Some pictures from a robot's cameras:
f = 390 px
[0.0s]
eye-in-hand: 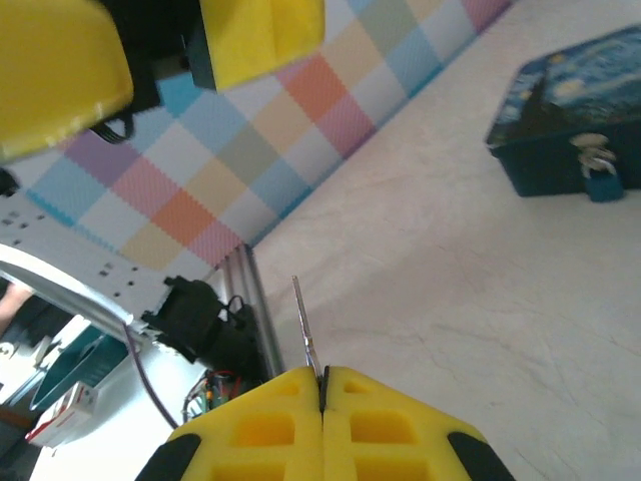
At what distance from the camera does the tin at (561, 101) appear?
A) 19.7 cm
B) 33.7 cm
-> B
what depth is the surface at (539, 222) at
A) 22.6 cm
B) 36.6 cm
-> B
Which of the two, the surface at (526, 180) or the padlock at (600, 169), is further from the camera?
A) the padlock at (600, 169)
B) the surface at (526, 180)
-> B
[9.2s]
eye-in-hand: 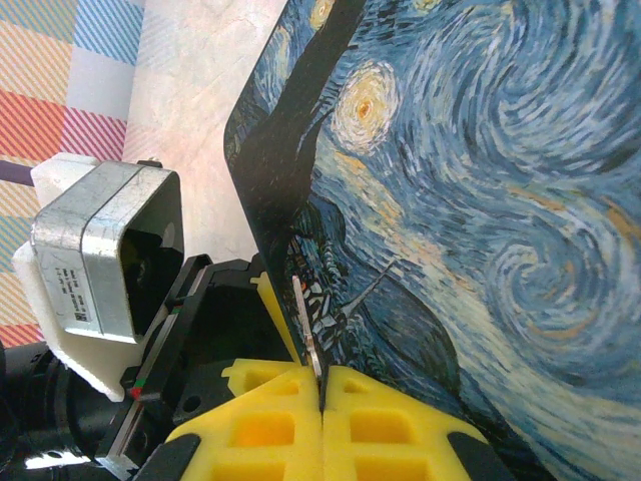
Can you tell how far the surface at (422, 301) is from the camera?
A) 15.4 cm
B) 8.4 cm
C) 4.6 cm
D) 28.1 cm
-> B
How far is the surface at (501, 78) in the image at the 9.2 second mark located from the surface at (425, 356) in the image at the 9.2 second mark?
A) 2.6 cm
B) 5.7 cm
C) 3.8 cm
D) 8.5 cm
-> B
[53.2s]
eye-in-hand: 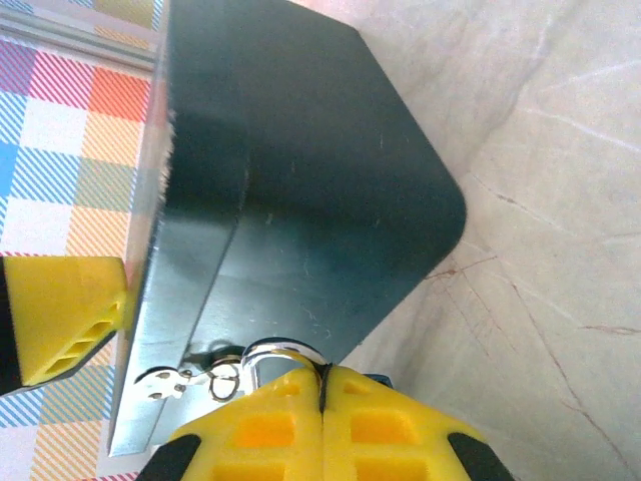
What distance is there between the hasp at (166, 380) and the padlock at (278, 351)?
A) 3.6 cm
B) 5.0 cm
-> B
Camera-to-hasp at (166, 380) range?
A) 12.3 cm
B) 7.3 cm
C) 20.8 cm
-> A
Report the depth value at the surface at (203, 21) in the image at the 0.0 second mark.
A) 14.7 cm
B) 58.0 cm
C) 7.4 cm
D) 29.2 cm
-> A
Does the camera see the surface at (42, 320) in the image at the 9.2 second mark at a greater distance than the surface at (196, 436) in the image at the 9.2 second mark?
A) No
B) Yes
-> B
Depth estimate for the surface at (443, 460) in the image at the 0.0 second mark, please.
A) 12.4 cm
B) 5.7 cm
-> B
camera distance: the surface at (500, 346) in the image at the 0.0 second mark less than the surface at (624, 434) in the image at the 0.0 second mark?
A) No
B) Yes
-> A
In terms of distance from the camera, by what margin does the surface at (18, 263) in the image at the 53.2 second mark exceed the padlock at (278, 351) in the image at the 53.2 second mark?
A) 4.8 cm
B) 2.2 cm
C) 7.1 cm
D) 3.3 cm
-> C
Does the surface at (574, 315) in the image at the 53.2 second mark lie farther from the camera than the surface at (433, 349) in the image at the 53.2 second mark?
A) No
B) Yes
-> A
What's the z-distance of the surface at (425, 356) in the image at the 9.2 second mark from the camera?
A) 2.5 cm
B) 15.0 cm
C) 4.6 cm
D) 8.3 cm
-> D
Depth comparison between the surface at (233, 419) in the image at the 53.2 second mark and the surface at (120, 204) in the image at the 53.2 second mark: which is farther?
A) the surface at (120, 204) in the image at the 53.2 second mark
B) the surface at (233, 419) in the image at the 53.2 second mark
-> A
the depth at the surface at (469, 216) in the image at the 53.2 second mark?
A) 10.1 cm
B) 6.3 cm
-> A
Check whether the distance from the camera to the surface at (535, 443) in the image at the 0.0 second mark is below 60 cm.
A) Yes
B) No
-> A
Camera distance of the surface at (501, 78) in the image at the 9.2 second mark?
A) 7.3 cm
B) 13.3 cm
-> A
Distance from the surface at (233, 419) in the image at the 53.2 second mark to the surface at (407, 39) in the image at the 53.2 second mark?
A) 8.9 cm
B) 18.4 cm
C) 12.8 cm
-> C
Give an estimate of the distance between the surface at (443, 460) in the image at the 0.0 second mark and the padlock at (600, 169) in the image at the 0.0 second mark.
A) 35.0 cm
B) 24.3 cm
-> A
